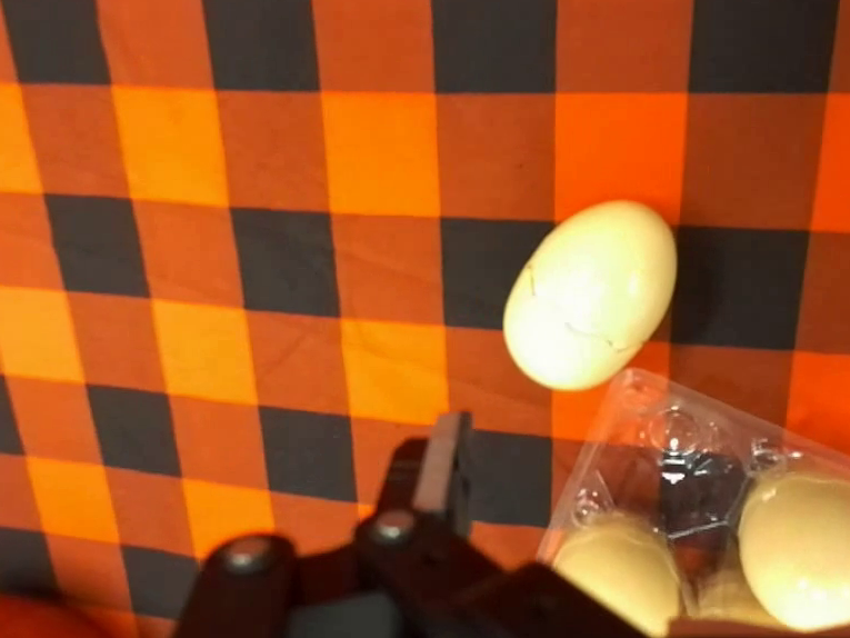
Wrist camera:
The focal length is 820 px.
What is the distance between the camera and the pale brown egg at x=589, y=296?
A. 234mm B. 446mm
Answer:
A.
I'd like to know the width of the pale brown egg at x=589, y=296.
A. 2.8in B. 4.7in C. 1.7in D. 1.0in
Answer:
C.
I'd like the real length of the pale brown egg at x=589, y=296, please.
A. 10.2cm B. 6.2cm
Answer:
B.
